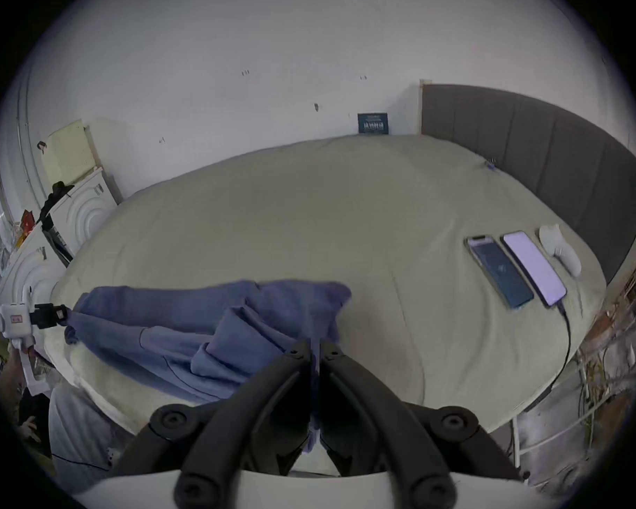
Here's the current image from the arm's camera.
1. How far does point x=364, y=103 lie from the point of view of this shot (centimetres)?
Roughly 86.7 centimetres from the viewpoint.
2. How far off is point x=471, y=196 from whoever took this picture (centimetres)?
It's roughly 34.6 centimetres from the lens.
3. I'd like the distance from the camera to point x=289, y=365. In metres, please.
It's roughly 0.078 metres from the lens.
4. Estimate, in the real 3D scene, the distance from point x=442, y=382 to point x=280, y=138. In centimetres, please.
I'd say 119.2 centimetres.
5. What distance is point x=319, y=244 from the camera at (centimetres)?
About 30.9 centimetres from the camera.
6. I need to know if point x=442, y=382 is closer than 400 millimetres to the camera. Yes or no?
yes
